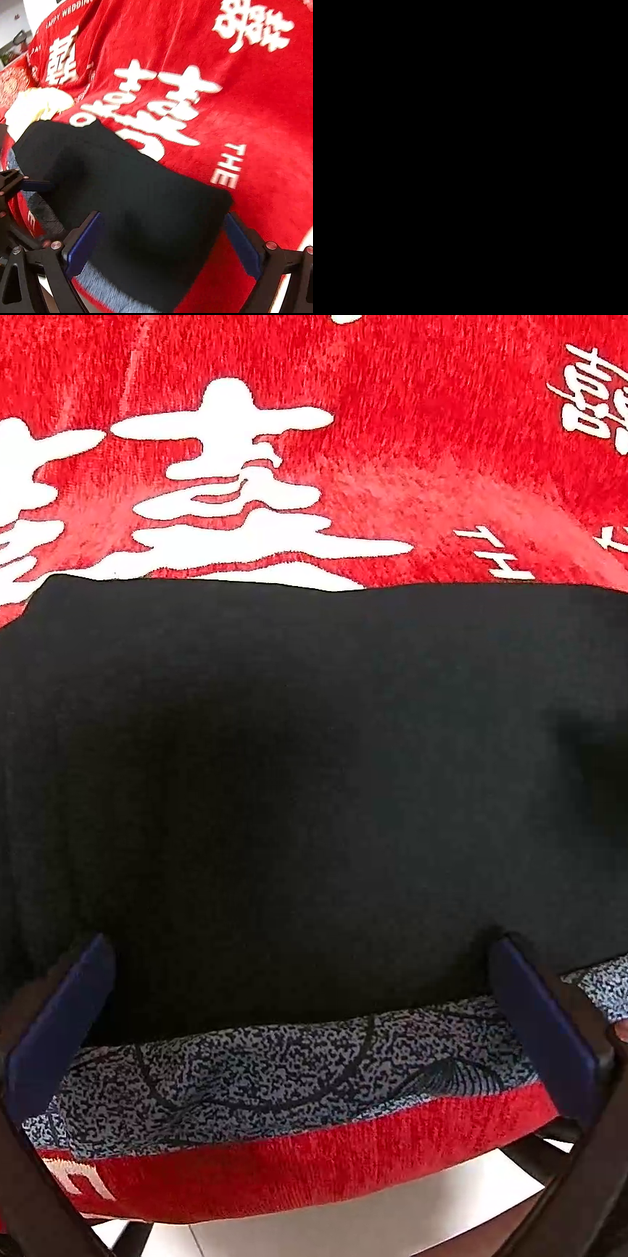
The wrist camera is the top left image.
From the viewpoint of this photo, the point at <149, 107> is 0.359 m away.
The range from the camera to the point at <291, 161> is 0.216 m.
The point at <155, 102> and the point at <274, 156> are 0.288 m apart.
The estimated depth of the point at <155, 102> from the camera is 0.373 m.
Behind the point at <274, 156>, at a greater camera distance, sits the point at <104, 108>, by 0.167 m.
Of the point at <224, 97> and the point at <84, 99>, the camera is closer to the point at <224, 97>.
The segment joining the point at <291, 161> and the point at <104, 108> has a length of 0.446 m.
